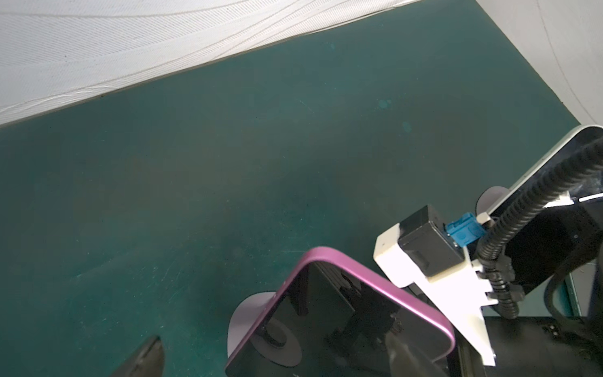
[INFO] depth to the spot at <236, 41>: 34.4 cm.
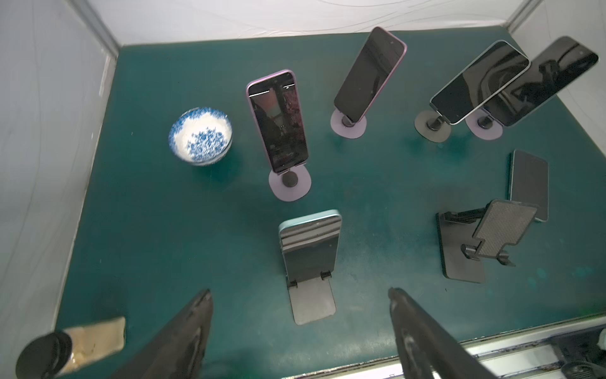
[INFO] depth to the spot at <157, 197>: 40.7 cm.
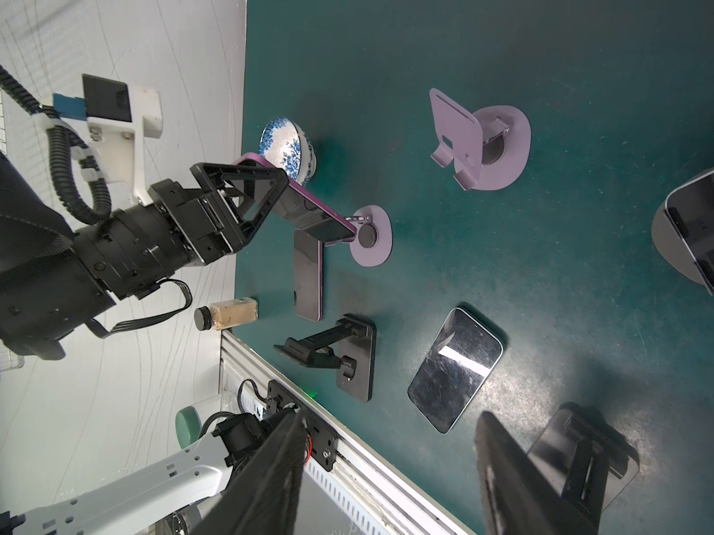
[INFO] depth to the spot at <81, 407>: 61.4 cm.
